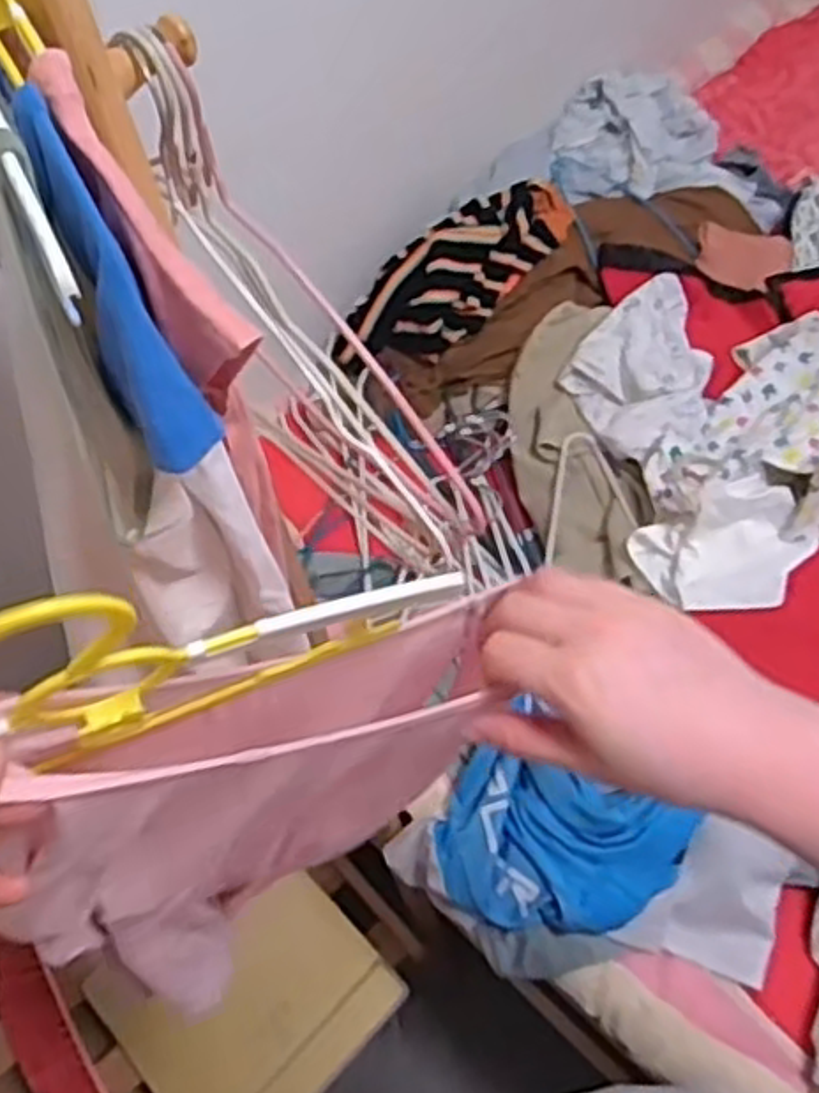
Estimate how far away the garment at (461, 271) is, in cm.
126.5
